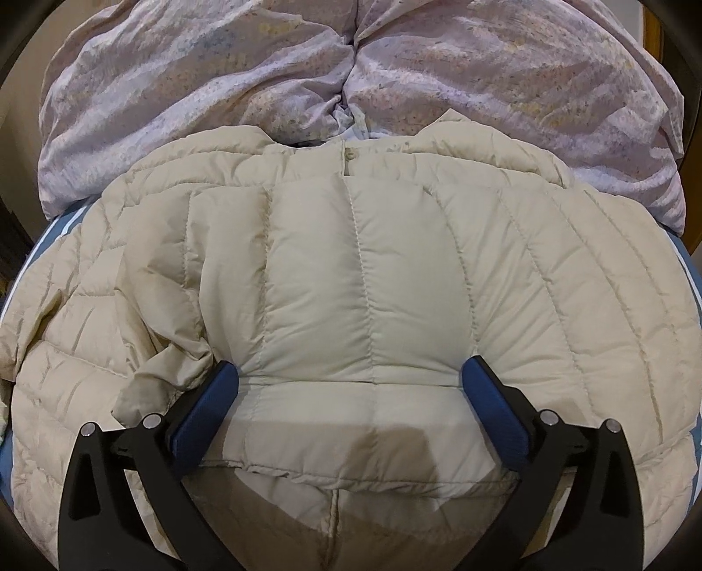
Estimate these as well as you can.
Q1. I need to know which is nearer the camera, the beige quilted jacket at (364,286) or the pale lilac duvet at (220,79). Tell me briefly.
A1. The beige quilted jacket, by the look of it.

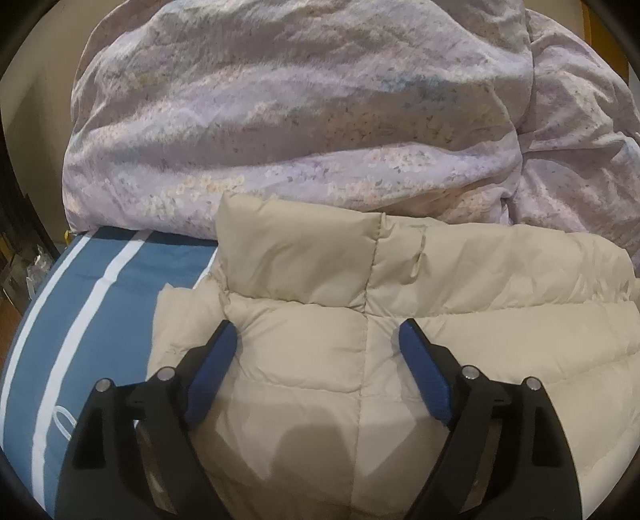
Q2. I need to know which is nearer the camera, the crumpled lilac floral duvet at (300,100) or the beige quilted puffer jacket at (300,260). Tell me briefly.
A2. The beige quilted puffer jacket, by the look of it.

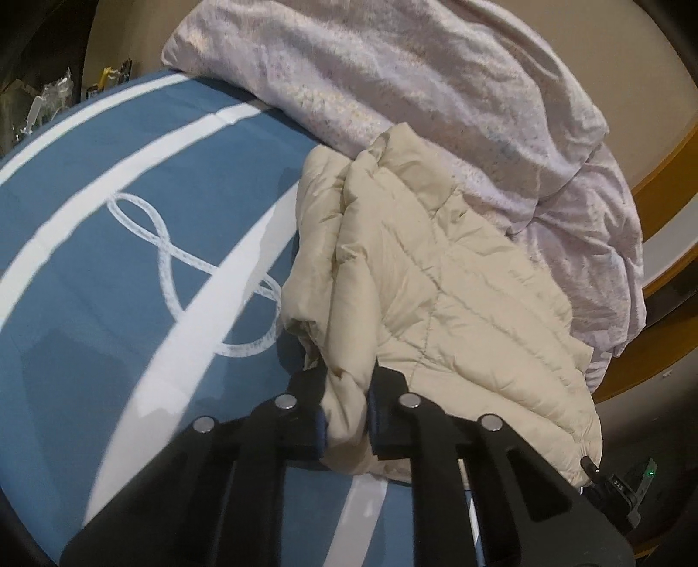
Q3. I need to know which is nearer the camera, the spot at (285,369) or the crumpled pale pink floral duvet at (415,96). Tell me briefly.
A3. The spot at (285,369), by the look of it.

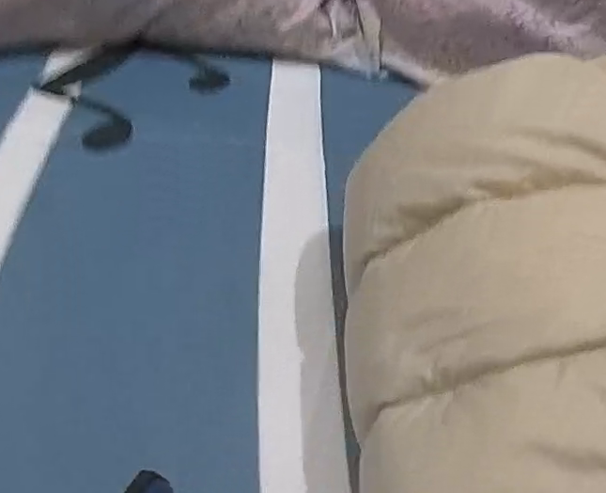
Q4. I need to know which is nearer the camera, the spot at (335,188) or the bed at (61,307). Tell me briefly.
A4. The bed at (61,307), by the look of it.

